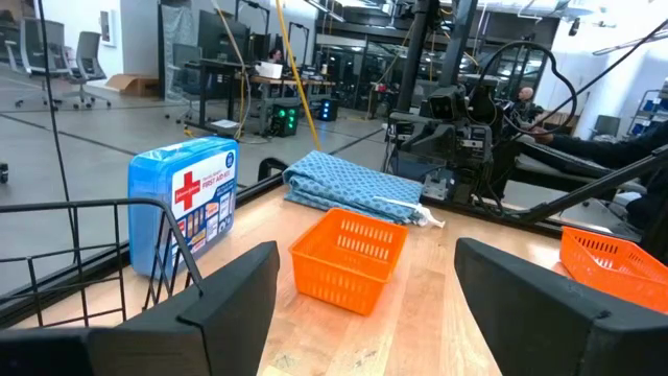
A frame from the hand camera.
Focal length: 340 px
Depth ordering question: point (305, 73) in front of point (49, 305) relative to the camera?
Answer: no
I need the actual distance from point (313, 161) to point (305, 73), not the on-screen one.
Answer: 16.1 feet
Find the distance between point (313, 161) and the camera.
Answer: 2.4 feet
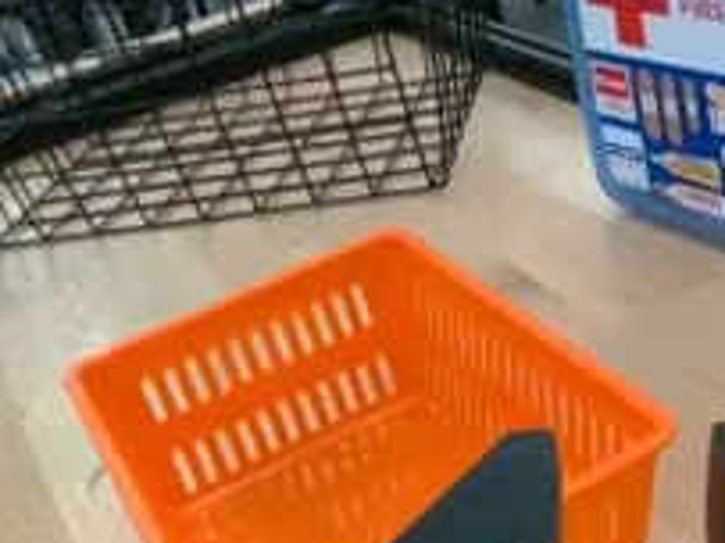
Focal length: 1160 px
Depth ordering question: point (291, 12) in front of point (144, 276) relative to the camera?
Answer: no
I need the actual distance from point (491, 73) to point (430, 255), not the on-screen one.
Answer: 1.1 feet
Find the distance between point (430, 255) and the camera.
Answer: 1.2 feet
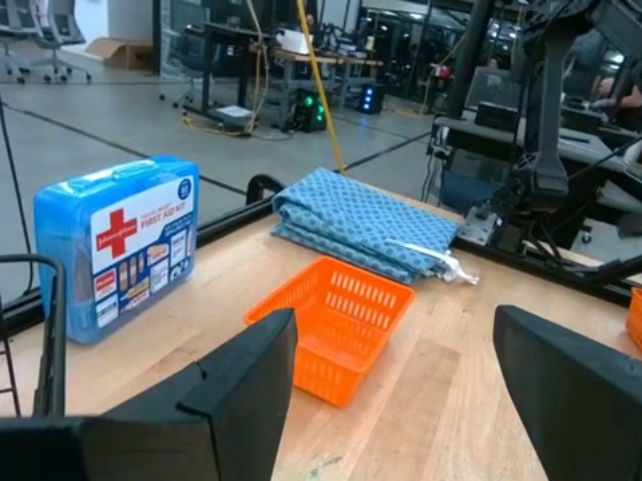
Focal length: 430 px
Depth ordering question: point (143, 350) in front of point (428, 98) relative to the camera?
Answer: yes
I need the actual distance from point (58, 223) to point (428, 98), not the on-screen one.
Answer: 18.1 feet
Find the distance between point (427, 74) and the camera.
Answer: 17.1 feet
